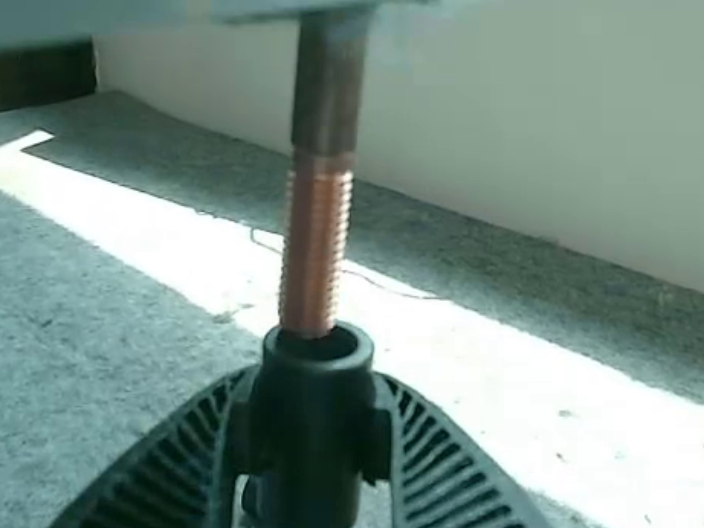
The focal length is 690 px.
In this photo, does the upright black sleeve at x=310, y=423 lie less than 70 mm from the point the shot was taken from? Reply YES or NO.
NO
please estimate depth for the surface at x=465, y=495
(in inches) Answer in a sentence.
The range from the camera to the surface at x=465, y=495 is 4 in.
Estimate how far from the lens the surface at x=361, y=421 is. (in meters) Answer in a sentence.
The surface at x=361, y=421 lies at roughly 0.12 m from the camera.
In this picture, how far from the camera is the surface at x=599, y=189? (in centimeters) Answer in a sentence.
Looking through the camera, the surface at x=599, y=189 is about 47 cm away.
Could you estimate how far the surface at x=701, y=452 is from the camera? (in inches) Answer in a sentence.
Looking through the camera, the surface at x=701, y=452 is about 13 in away.
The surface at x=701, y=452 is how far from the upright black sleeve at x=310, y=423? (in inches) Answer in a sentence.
Measured point to point, the upright black sleeve at x=310, y=423 and the surface at x=701, y=452 are 11 in apart.
